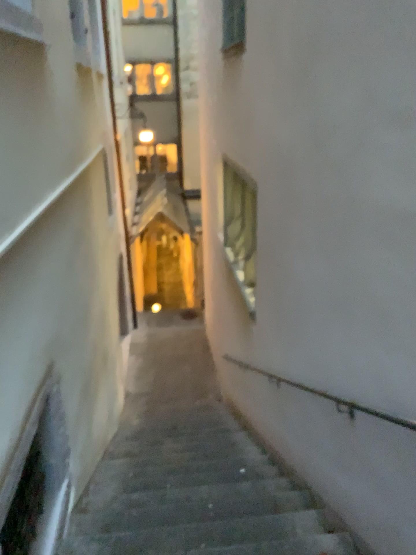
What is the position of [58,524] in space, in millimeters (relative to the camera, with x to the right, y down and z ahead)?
(-902, 1537, 2854)

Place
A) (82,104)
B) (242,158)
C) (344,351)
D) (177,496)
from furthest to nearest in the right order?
(242,158) > (82,104) > (177,496) > (344,351)

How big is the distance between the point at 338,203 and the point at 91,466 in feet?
10.4

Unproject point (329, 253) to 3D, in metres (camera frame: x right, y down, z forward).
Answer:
(0.67, -0.10, 2.59)

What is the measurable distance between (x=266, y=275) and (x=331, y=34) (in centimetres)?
205

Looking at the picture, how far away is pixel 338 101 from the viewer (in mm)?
2297

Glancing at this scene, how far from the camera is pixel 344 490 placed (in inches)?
99.6

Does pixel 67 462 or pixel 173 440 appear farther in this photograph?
pixel 173 440

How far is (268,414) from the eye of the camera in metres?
4.27

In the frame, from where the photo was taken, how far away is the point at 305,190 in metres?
2.93

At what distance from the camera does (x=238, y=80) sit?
461 cm

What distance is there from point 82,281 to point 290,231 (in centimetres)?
176

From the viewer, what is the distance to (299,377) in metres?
3.35

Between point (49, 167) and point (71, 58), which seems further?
point (71, 58)

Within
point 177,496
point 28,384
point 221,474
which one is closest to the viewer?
point 28,384

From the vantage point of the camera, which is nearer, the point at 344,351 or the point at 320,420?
the point at 344,351

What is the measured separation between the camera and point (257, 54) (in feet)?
12.6

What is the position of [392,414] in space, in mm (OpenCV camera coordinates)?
(771, 594, 1958)

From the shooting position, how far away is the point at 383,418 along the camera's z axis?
80.7 inches

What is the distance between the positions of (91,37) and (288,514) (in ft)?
15.8

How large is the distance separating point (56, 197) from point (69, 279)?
59cm

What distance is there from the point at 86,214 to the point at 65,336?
4.87 feet

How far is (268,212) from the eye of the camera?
12.5 feet
